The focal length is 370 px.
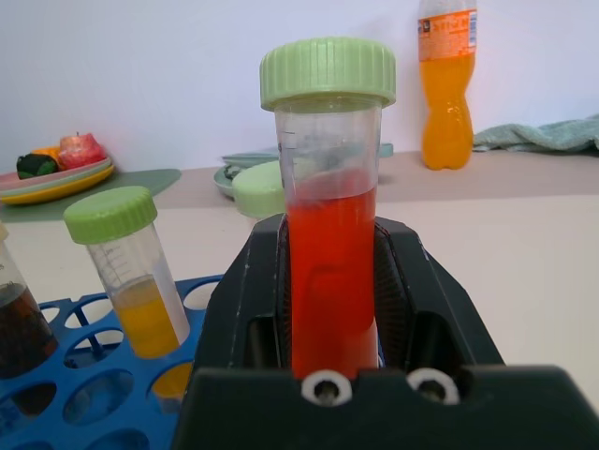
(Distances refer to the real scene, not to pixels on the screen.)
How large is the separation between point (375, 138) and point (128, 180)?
65.1cm

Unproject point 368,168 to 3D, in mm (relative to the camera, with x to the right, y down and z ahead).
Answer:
(17, -13, 86)

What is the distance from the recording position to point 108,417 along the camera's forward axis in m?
0.136

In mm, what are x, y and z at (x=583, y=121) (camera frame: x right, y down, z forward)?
(347, -126, 443)

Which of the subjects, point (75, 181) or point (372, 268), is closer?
point (372, 268)

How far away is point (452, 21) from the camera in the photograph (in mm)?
400

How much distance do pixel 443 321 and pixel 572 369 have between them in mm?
160

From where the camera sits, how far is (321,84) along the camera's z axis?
7.4 centimetres

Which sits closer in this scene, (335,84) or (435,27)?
(335,84)

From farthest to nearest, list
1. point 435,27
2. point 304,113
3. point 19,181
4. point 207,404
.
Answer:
point 19,181 → point 435,27 → point 304,113 → point 207,404

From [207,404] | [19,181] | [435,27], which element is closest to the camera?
[207,404]

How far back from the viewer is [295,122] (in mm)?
82

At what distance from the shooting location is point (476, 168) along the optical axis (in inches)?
18.01

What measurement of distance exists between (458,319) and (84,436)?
0.441ft

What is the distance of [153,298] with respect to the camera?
0.157 meters

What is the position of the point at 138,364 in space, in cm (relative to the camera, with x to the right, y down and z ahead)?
(-7.0, 6.2, 16.3)

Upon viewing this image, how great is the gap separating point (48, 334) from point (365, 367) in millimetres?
161

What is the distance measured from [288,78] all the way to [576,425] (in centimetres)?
7.4

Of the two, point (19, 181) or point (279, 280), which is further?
point (19, 181)

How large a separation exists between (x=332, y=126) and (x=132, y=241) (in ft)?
0.332

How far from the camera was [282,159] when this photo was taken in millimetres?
89

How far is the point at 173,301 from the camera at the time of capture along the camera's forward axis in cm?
16.5

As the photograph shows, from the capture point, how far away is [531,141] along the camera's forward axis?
0.465 metres
